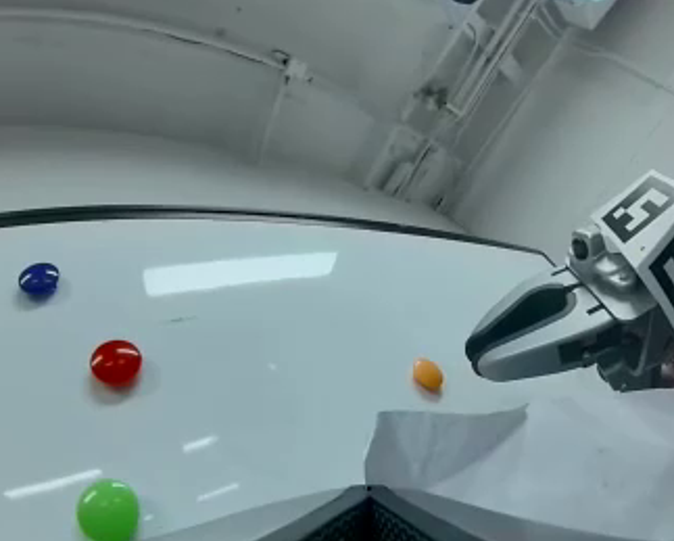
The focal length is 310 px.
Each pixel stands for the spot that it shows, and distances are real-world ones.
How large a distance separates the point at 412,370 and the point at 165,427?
0.619ft

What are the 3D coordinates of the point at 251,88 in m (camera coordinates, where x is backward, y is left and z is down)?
(-1.464, 0.418, -0.891)

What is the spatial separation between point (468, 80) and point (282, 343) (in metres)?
2.38

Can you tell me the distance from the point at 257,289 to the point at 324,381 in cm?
9.8

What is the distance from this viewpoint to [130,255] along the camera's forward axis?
0.24 m

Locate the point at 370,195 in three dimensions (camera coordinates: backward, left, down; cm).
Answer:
(-211.0, -21.8, -50.7)

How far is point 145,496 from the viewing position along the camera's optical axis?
116 mm

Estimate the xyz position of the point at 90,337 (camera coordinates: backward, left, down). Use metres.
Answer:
(-0.171, 0.156, 0.036)

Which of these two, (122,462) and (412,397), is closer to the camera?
(122,462)

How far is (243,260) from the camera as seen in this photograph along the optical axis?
0.931 ft

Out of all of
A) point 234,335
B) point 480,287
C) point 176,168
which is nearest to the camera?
point 234,335

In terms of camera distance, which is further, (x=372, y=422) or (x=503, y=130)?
(x=503, y=130)

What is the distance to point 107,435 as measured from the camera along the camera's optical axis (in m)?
0.13

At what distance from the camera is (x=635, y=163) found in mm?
1591

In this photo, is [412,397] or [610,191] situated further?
[610,191]

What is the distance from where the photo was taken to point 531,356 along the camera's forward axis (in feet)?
0.59

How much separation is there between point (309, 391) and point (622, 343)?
219 mm

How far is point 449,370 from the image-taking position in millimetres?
267

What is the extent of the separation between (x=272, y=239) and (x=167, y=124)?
1.44m

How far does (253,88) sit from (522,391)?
66.05 inches

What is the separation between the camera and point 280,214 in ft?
1.22

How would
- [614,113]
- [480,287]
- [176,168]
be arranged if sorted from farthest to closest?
1. [614,113]
2. [176,168]
3. [480,287]

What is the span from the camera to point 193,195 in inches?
44.15
